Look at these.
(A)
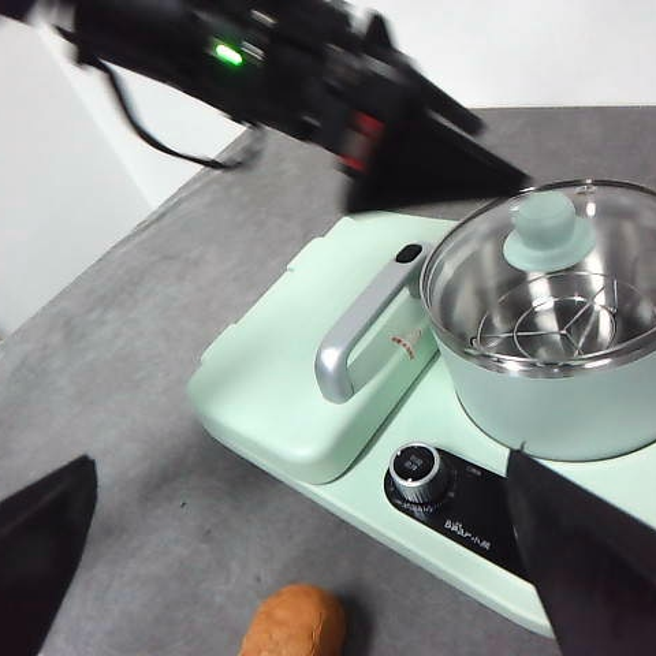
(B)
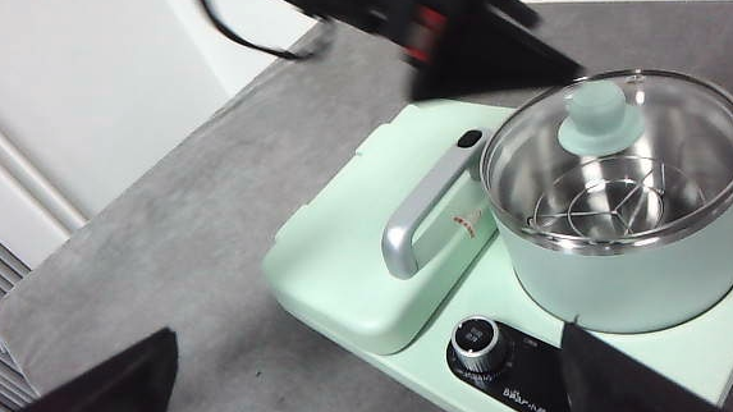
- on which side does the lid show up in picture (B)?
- right
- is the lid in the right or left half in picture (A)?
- right
